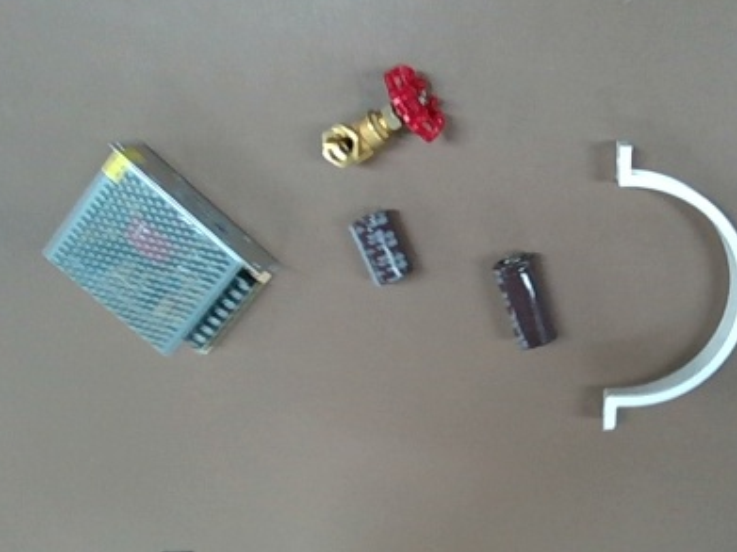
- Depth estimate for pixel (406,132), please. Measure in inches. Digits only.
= 19.8
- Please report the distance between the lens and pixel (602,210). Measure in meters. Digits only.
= 0.486
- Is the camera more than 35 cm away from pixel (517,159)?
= Yes
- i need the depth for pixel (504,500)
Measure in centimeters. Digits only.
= 55.8
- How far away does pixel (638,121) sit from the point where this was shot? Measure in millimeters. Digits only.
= 466
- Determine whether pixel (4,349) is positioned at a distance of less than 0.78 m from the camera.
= Yes
